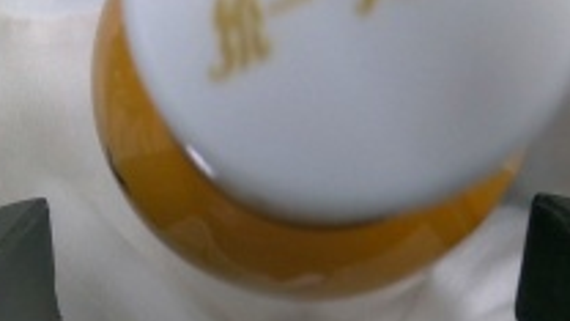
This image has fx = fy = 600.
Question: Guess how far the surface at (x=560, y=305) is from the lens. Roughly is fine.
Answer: Roughly 9 cm.

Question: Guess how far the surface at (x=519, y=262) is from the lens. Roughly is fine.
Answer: Roughly 15 cm.

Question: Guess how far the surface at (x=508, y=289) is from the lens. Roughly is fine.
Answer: Roughly 15 cm.

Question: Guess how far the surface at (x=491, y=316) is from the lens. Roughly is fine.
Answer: Roughly 15 cm.

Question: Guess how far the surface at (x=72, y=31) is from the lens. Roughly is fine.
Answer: Roughly 20 cm.

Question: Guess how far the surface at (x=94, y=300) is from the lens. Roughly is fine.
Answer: Roughly 15 cm.

